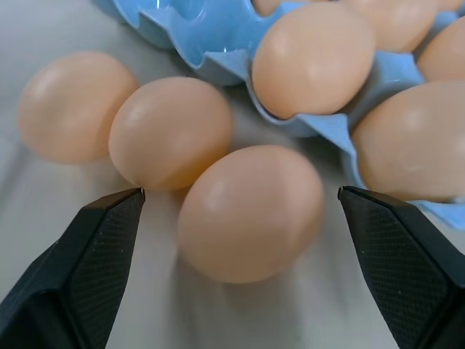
0.02 m wide hole, the egg at (251, 216) pass or not Answer: Nope
Please report the distance between the lens and the egg at (251, 216). Answer: About 0.079 m
